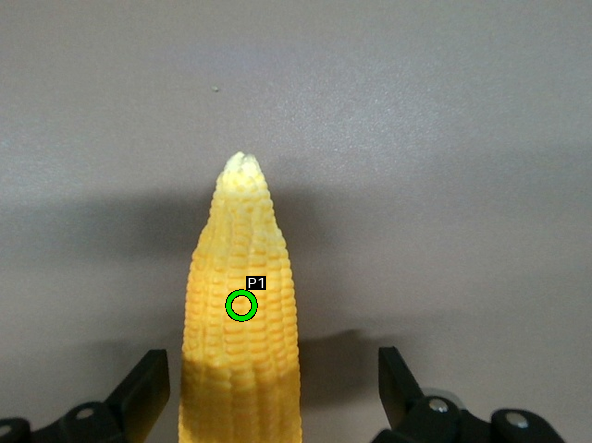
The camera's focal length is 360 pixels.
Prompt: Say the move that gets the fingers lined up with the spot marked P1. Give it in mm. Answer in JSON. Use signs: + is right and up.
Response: {"right_mm": -9, "up_mm": 36}

